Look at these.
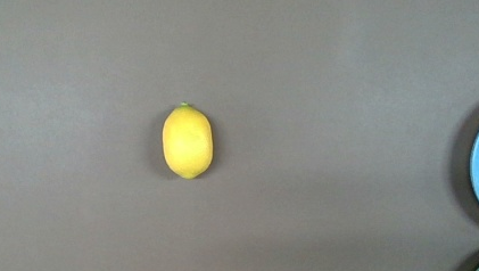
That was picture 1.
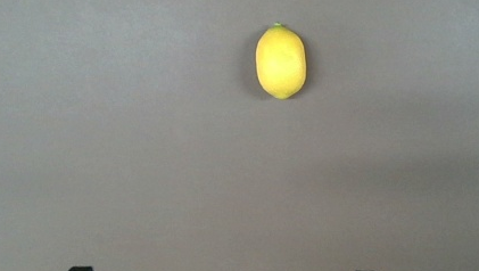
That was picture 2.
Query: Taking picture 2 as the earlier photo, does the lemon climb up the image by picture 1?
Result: no
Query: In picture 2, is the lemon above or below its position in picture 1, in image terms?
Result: above
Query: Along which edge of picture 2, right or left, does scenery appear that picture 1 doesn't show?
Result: left
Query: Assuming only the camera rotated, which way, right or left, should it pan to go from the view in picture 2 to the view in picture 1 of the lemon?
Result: right
